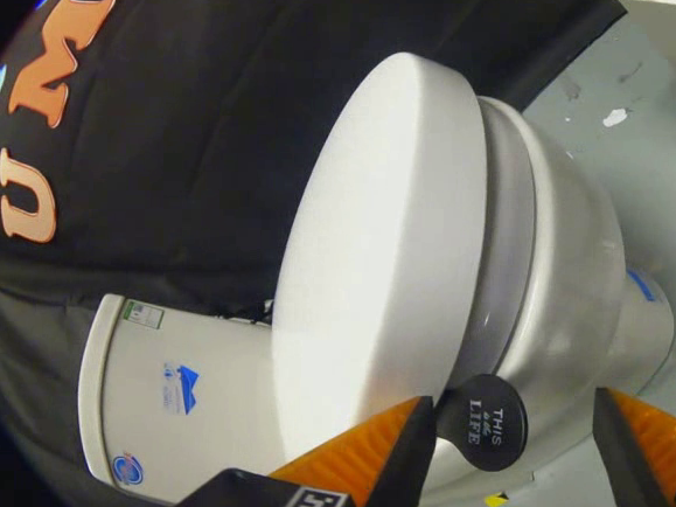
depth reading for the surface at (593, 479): 40.6 cm
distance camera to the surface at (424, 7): 74.2 cm
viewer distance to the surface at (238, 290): 141.0 cm
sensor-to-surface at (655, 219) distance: 46.0 cm
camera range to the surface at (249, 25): 74.0 cm
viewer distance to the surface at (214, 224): 117.4 cm
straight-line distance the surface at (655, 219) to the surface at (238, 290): 131.8 cm
